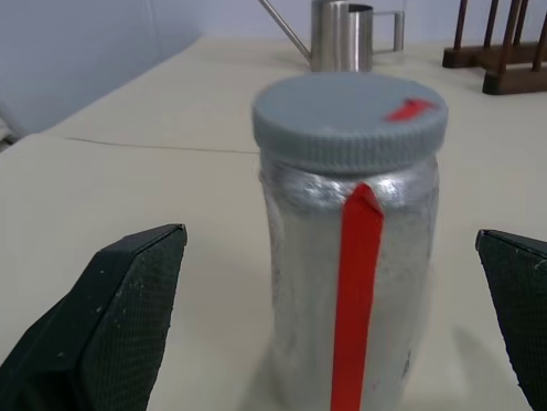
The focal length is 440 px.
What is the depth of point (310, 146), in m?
0.091
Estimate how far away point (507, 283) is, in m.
0.089
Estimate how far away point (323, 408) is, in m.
0.138
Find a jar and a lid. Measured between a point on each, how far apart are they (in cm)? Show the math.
Jar: pixel (349, 280), depth ≈ 10.3 cm
Lid: pixel (349, 120), depth ≈ 9.4 cm
Gap across the image ≈ 3.6 cm
Depth gap = 10.3 − 9.4 = 0.9 cm
Distance = √(gap across the image² + depth gap²) = √(3.6² + 0.9²) = 3.7 cm
